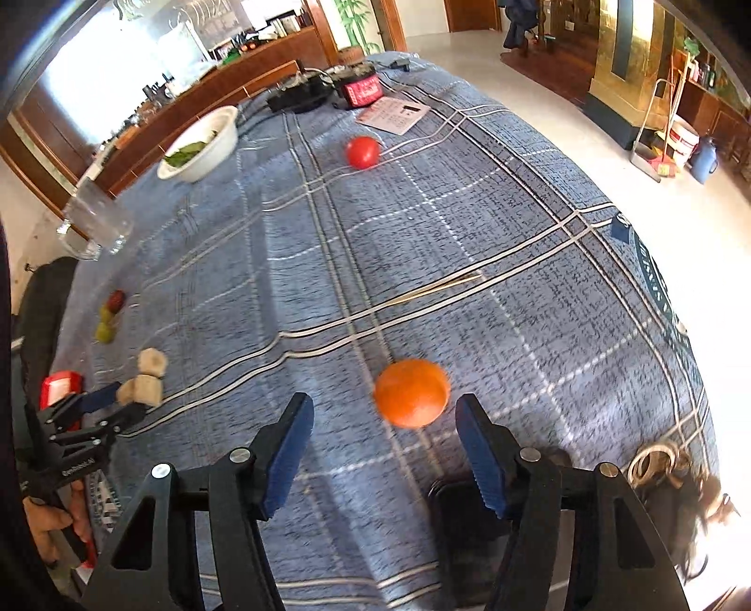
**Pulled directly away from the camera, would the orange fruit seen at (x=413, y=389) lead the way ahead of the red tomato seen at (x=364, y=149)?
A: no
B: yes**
A

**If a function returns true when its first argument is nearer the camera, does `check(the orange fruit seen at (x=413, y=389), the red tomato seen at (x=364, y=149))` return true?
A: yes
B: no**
A

